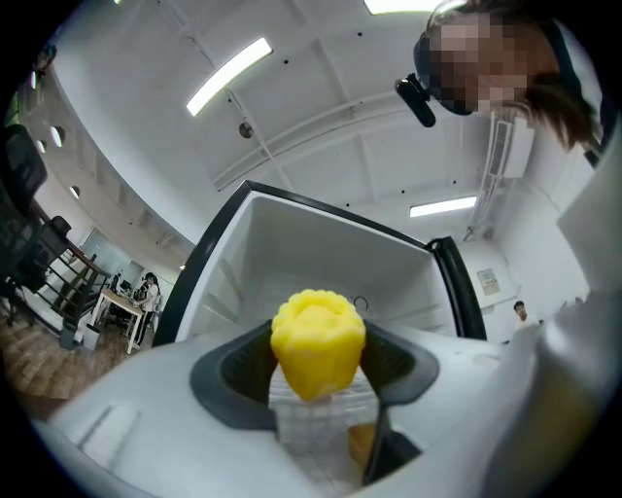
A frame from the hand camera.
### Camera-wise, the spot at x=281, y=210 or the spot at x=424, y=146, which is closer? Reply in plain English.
Weighing the spot at x=281, y=210 against the spot at x=424, y=146 for camera distance, the nearer is the spot at x=281, y=210.

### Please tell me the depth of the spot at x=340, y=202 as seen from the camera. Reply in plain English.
The distance from the camera to the spot at x=340, y=202 is 304.1 centimetres.

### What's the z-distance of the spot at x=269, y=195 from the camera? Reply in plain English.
The distance between the lens and the spot at x=269, y=195 is 21.2 centimetres.

